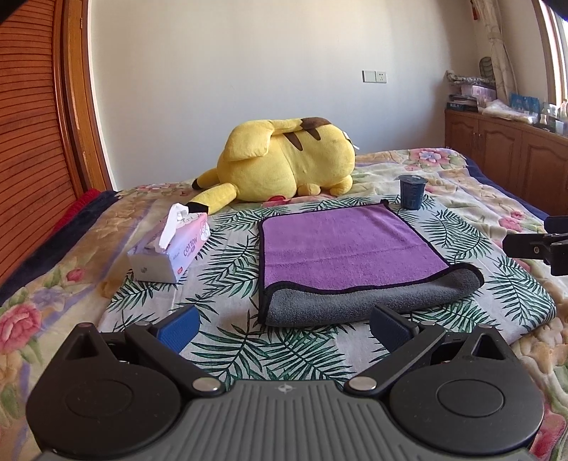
Seen from the camera, pixel <67, 314> lies at a depth of 317mm.
Seen from the camera, pixel <89, 97> lies at a depth of 1190mm.
Seen from the camera, pixel <207, 135> lies at a depth of 1532mm.
Seen from the camera, pixel <411, 126> lies at a depth of 1568mm.
Seen from the camera, pixel <291, 342> lies at a depth of 267mm.
Seen from the camera, pixel <375, 186> lies at a depth of 721mm.
The camera is separated from pixel <376, 52> by 1308mm.
